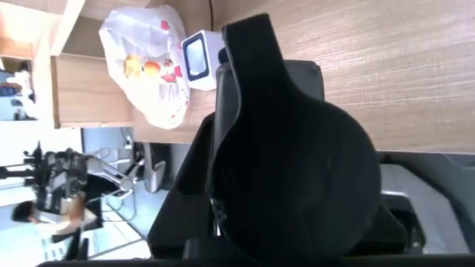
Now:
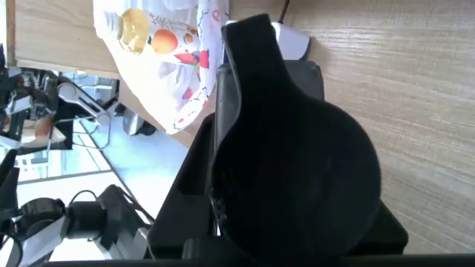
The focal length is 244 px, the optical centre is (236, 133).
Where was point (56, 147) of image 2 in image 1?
[88, 228]
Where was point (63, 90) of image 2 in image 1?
[90, 164]
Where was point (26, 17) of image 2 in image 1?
[64, 94]
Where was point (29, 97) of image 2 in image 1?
[64, 173]
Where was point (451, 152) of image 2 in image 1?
[296, 54]
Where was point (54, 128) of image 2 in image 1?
[85, 209]
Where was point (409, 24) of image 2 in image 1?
[263, 8]
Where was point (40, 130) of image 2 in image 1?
[73, 213]
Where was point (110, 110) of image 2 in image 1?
[131, 175]
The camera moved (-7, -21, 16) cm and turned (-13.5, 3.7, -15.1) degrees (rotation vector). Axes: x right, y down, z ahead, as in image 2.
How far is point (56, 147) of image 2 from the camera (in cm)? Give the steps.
Match in image 1: (88, 228)
Lens distortion: small
Without the rotation = (88, 228) rotated by (13.5, -3.7, 15.1) degrees = (60, 127)
Shift in y = 127 − 147 = -20 px
Pixels from centre = 127 − 133 = -6 px
Depth = (focal length × move down − pixels from centre × move ahead) ÷ shift = (244 × (-21) − (-6) × 16) ÷ (-20) = (-5124 − (-96)) ÷ (-20) = -5028 ÷ (-20) = 251.4 cm
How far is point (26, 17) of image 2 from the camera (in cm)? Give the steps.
Match in image 1: (64, 94)
Lens distortion: small
Without the rotation = (64, 94) rotated by (13.5, -3.7, 15.1) degrees = (48, -26)
Shift in y = -26 − 17 = -43 px
Pixels from centre = -26 − 133 = -159 px
Depth = (focal length × move down − pixels from centre × move ahead) ÷ shift = (244 × (-21) − (-159) × 16) ÷ (-43) = (-5124 − (-2544)) ÷ (-43) = -2580 ÷ (-43) = 60.0 cm
